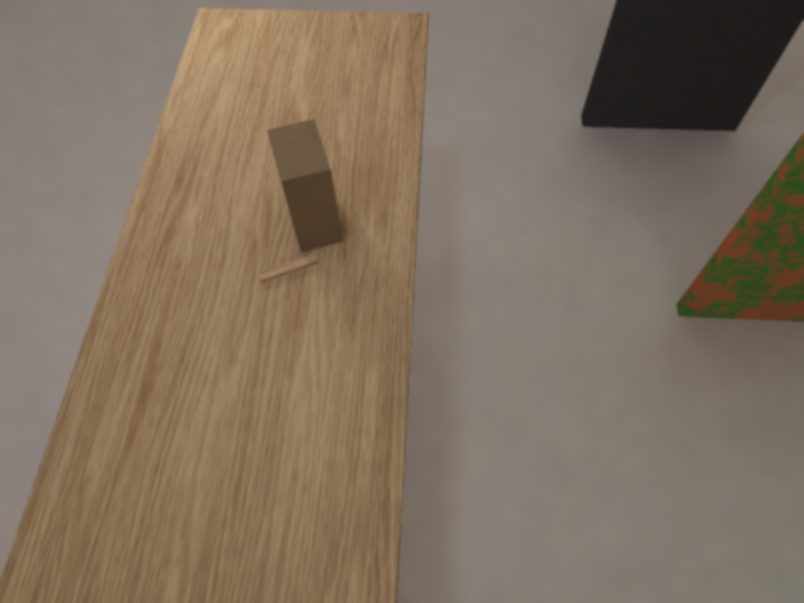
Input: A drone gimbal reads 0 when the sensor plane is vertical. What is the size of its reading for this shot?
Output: approx. 60°
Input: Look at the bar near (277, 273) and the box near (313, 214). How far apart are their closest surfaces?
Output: approx. 14 millimeters
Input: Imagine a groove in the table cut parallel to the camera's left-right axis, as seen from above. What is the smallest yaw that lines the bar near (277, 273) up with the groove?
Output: approx. 23°
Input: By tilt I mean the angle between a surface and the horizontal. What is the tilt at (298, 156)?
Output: approx. 0°
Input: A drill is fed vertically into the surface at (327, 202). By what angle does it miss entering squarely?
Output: approx. 90°
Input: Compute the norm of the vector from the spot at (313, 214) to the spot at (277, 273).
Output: approx. 121 millimeters
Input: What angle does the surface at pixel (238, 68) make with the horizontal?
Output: approx. 0°
